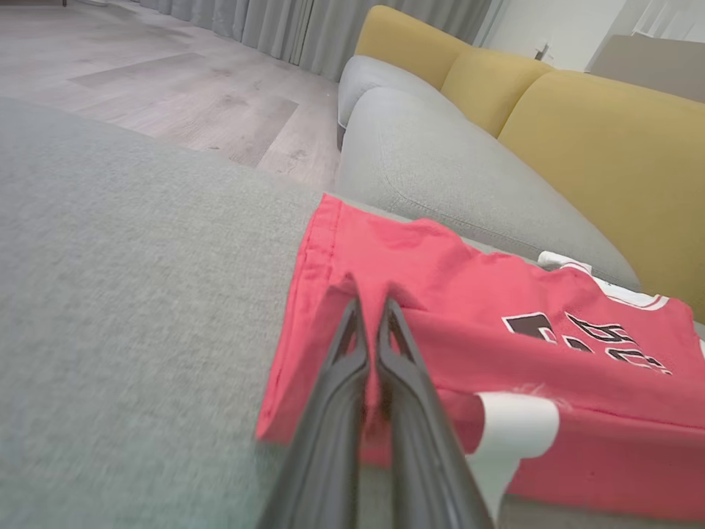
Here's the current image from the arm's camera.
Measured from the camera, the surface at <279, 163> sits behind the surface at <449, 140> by 0.5m.
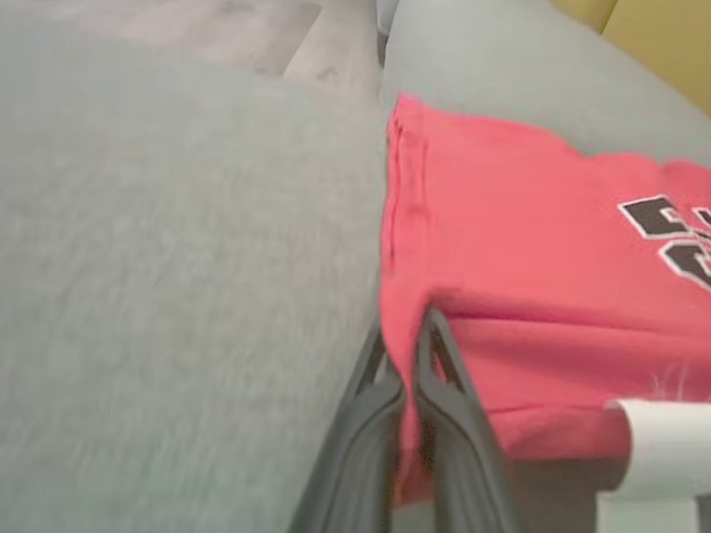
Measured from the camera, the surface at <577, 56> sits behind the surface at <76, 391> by 0.6m.
